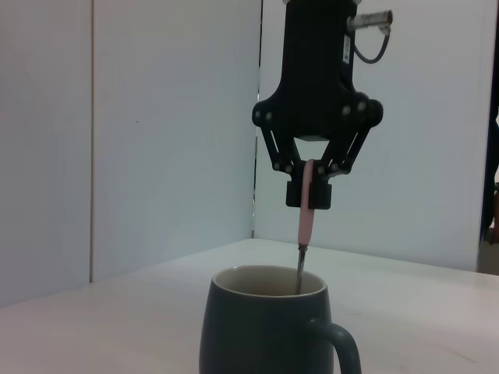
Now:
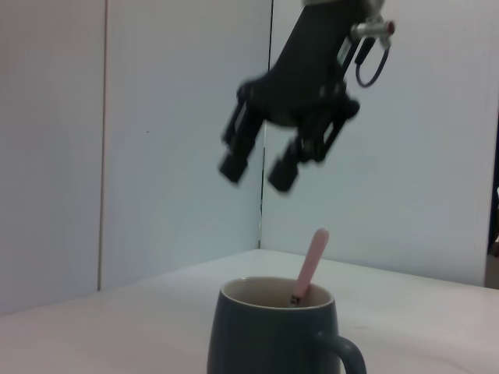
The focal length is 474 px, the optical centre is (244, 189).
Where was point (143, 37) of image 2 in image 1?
[130, 24]
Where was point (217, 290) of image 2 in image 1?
[209, 280]
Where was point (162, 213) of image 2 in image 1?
[154, 203]
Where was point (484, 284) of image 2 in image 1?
[479, 270]
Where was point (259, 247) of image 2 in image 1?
[252, 236]
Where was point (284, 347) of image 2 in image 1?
[276, 335]
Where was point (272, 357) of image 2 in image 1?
[264, 345]
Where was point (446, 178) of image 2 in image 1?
[438, 165]
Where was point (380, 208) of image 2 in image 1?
[372, 196]
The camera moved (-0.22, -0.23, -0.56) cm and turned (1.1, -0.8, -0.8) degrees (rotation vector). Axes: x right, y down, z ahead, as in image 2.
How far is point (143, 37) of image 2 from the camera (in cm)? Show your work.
Same point in image 1: (130, 24)
Lens distortion: small
With the camera's turn undone = (130, 24) rotated by (-1.1, 0.8, 0.8) degrees = (140, 33)
Parallax in y = 33 - 37 = -4 px, too small to triangulate
Depth ≈ 65.5 cm
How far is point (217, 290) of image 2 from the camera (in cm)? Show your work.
Same point in image 1: (209, 280)
Lens distortion: small
With the camera's turn undone = (209, 280) rotated by (-1.1, 0.8, 0.8) degrees = (214, 289)
Parallax in x = 214 - 217 = -3 px, too small to triangulate
Depth ≈ 65.9 cm
